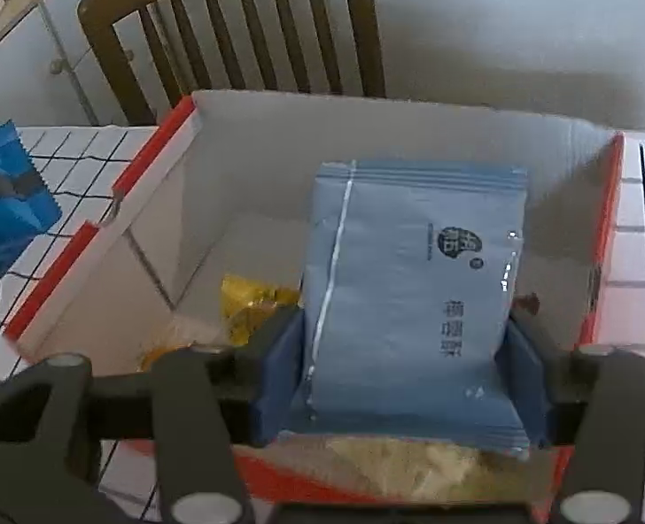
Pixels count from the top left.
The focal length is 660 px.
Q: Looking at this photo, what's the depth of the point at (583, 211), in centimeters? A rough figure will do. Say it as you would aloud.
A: Thirty-seven centimetres
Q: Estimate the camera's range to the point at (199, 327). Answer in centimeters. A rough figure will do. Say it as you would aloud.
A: Forty-four centimetres
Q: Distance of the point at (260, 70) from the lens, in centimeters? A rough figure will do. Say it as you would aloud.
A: One hundred seven centimetres
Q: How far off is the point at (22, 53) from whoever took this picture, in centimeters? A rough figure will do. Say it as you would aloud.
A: Eighty-nine centimetres
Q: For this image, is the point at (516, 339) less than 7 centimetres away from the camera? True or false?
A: False
